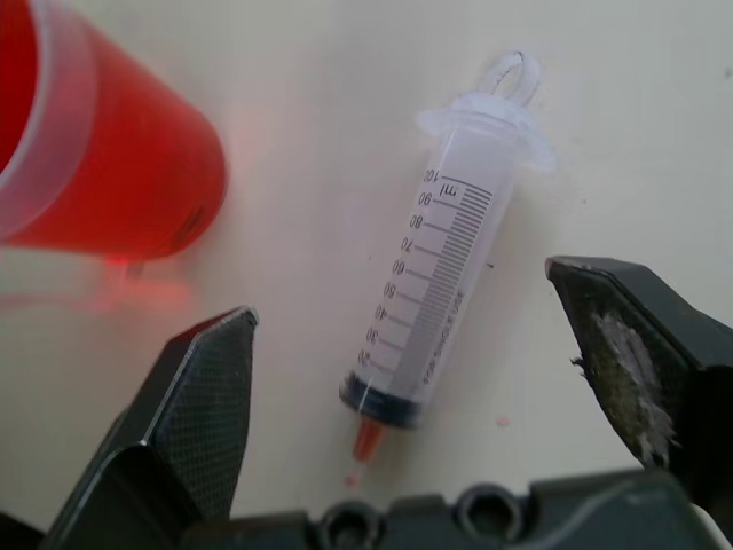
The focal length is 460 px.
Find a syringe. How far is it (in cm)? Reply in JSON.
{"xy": [487, 132], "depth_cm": 15.8}
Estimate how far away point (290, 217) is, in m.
0.204
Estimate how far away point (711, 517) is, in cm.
6.3
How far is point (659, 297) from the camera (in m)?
0.070
